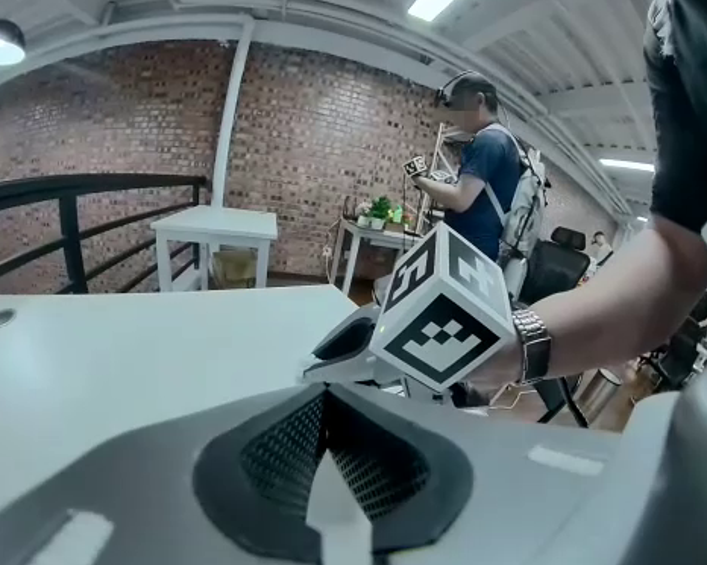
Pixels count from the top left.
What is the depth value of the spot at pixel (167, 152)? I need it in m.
Around 1.60 metres
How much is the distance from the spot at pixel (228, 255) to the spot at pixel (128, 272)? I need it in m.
Around 1.37 metres
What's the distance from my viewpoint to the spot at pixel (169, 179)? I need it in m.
Around 1.16 metres
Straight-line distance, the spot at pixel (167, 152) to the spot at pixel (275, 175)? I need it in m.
Around 1.11 metres
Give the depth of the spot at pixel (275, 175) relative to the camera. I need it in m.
Around 2.02 metres
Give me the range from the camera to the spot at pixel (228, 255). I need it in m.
Around 1.89 metres
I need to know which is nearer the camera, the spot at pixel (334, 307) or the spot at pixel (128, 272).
The spot at pixel (334, 307)
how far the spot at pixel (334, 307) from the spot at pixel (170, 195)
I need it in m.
Around 2.36 metres
